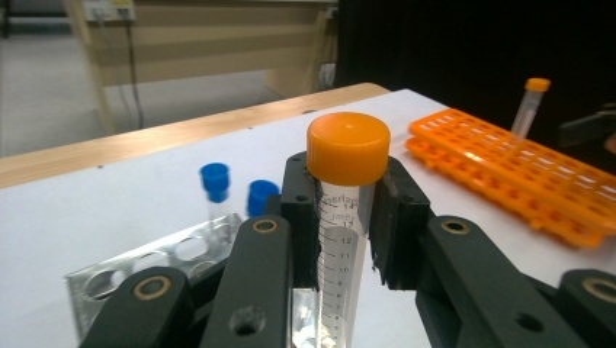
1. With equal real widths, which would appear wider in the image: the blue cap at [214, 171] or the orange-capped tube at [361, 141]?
the orange-capped tube
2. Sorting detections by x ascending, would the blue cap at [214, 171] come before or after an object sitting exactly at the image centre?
before
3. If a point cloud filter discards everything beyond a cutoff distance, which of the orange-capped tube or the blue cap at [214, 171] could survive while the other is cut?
the orange-capped tube
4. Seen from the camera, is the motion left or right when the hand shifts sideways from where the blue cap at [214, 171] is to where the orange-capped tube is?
right
